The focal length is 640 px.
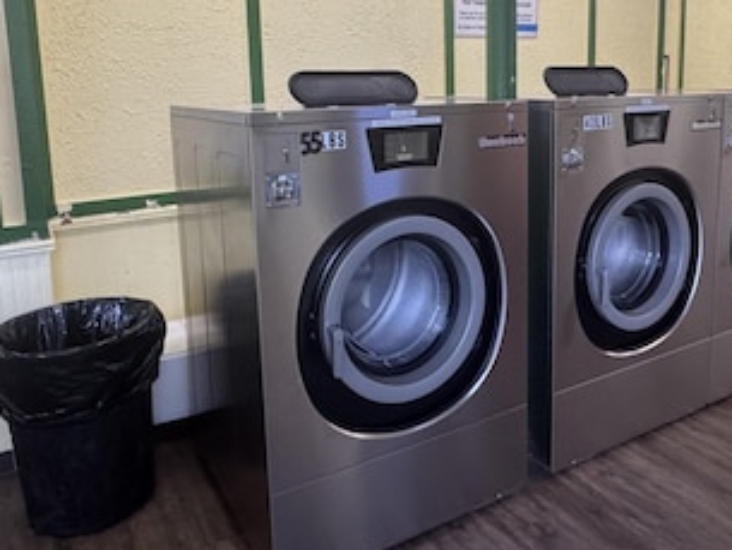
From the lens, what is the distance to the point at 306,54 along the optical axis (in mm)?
3161

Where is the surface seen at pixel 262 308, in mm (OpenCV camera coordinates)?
(-252, 69, 1684)

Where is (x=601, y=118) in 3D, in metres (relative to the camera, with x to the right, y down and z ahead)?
(0.81, -0.54, 2.08)

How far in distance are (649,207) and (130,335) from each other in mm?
1905

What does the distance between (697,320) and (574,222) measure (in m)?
0.84

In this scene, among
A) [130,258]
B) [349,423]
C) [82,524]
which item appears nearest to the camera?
[349,423]

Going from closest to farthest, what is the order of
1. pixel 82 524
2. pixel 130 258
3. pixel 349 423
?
1. pixel 349 423
2. pixel 82 524
3. pixel 130 258

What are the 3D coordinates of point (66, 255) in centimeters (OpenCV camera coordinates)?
(-125, -11, 284)

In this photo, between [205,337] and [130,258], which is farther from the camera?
[130,258]

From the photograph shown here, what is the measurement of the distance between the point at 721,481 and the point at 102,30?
9.80 ft

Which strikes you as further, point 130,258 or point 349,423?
point 130,258

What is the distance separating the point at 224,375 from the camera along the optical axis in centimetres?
211

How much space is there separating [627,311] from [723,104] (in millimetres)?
896

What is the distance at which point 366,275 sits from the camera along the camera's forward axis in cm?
208

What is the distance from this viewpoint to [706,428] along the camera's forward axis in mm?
2630

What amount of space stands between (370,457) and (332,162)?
86 cm

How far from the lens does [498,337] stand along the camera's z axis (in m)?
2.09

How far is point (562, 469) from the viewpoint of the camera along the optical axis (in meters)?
2.44

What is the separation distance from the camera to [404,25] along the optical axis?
3.37 meters

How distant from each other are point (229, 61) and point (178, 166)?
83 cm

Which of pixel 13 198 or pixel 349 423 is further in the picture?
pixel 13 198

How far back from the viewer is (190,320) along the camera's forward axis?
2.61 metres

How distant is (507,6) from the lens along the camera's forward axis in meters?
2.24
